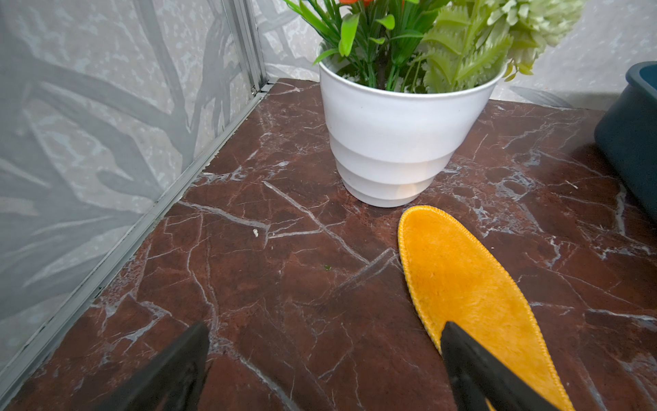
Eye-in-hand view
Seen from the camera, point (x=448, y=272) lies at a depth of 17.9 centimeters.
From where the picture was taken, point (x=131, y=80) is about 25.2 centimeters away.
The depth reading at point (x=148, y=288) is 18.4 centimeters.
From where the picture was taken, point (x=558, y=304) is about 16.7 centimeters away.
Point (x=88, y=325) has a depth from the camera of 16.8 centimeters.
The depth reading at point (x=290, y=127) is 31.4 centimeters.
